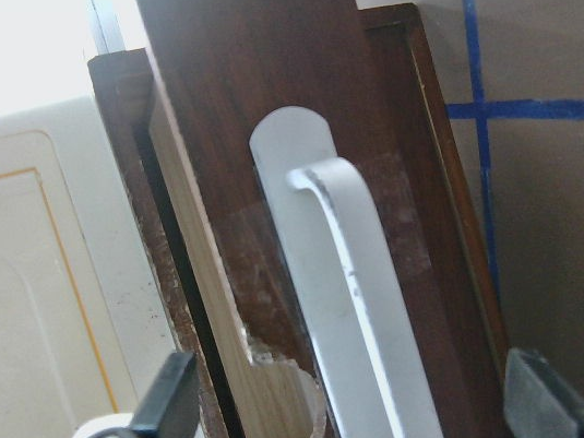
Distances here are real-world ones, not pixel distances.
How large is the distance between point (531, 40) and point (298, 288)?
18.2 centimetres

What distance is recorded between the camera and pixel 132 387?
277 millimetres

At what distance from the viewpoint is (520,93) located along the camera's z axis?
0.269 metres

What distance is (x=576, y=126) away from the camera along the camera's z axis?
0.795 feet

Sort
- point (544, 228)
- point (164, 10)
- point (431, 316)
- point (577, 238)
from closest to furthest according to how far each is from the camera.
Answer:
point (164, 10) < point (431, 316) < point (577, 238) < point (544, 228)

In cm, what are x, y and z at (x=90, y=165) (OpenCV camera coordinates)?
(-10.6, -2.8, 27.4)

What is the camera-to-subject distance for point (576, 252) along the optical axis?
0.265 m

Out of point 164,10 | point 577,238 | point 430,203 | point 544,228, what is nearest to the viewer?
point 164,10

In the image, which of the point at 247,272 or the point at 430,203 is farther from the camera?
the point at 430,203

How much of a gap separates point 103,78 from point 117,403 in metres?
0.172

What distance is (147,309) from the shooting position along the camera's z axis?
0.918 feet

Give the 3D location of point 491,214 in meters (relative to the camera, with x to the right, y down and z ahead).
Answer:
(0.126, -0.003, 0.317)

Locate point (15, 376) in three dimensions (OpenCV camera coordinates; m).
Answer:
(-0.139, 0.080, 0.262)

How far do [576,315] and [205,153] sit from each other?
22.9 cm

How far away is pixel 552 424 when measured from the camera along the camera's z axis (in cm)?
11.1

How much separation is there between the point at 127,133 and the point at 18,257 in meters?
0.083

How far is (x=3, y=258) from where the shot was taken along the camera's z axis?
26.1 cm

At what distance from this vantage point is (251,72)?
0.174 metres

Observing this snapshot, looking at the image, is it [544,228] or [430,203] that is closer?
[544,228]

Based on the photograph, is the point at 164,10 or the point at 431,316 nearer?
the point at 164,10

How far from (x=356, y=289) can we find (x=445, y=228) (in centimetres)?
19.6

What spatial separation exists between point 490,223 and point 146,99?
0.715ft

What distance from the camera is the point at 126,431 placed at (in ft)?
0.333
